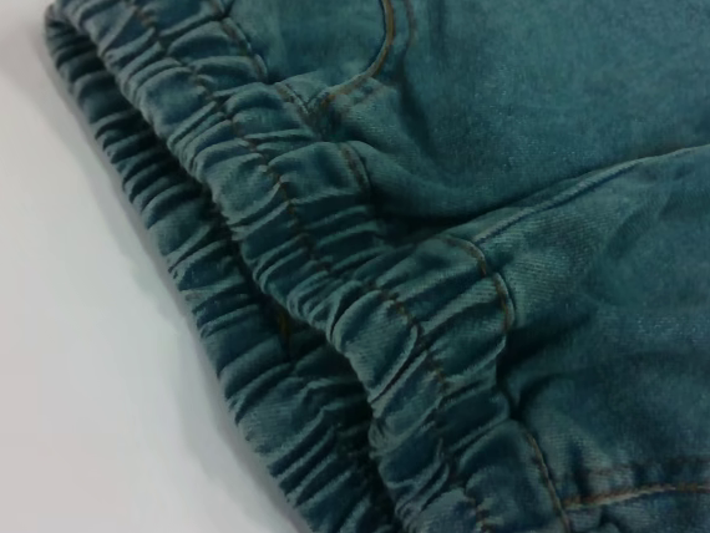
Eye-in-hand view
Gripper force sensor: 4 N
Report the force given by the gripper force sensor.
4 N
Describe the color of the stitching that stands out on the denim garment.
Brown or tan
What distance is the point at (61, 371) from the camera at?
18.8 cm
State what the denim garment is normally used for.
It is worn as clothing on the lower body.
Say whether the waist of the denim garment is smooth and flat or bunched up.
Bunched up
